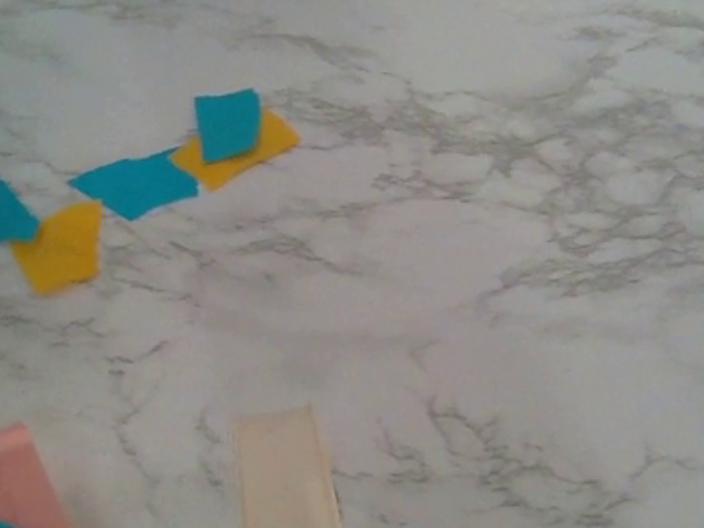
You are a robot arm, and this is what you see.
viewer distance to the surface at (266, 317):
34.2 centimetres.
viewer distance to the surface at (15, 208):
38.2 centimetres.
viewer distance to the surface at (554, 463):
29.8 centimetres.
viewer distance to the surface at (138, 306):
34.6 centimetres.
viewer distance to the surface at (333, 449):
30.3 centimetres.
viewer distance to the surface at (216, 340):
33.4 centimetres.
